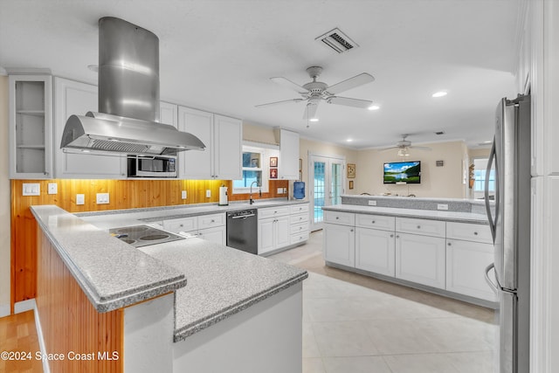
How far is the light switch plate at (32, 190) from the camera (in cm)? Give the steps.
Opposite edges: (22, 189), (40, 189)
Real size ≈ 18.9 cm
Size in pixels = 40 - 22 = 18 px
Focal length ≈ 270 px
Depth = focal length · real size / size in pixels = 270 · 18.9 / 18 = 283.5 cm
